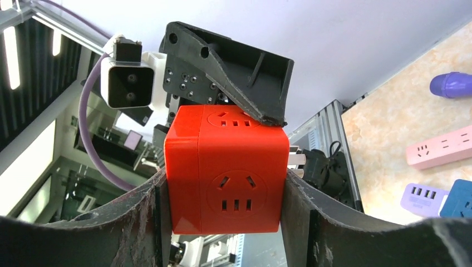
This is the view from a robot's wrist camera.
> Is a leftward move in the image the correct choice for getting from the orange plug adapter to the purple power strip?
no
> Suppose the wrist-camera picture is spun 180 degrees. Of the orange plug adapter or the purple power strip, which ends up closer to the image's bottom?
the orange plug adapter
> Is `depth(the purple power strip) - depth(the orange plug adapter)` negative or positive?
positive
> Facing the camera, which way do I nudge the orange plug adapter so it gets nearer the purple power strip, my right or left?
left
> If the items were listed from top to bottom as they appear in the image, would the orange plug adapter come before the purple power strip?
yes
